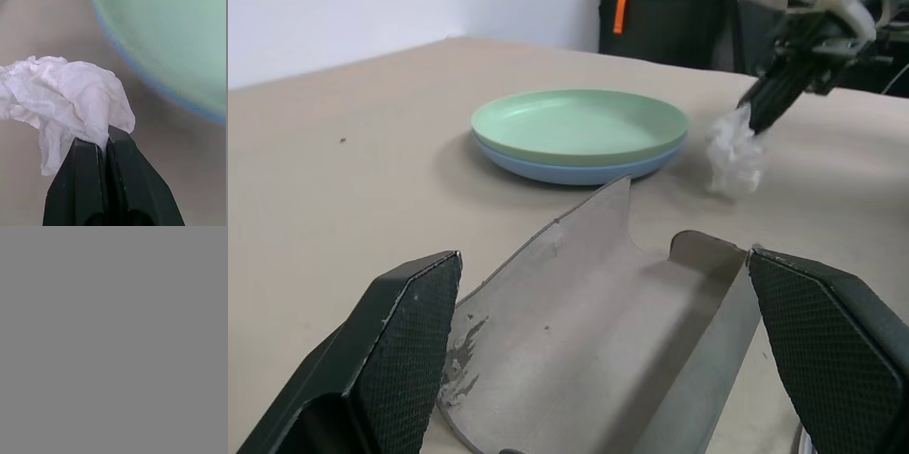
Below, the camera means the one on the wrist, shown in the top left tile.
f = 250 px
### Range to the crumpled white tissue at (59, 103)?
8.9 cm

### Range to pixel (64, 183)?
6.6 cm

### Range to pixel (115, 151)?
7.3 cm

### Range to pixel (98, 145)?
7.7 cm

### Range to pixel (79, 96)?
8.8 cm

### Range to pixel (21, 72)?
10.1 cm

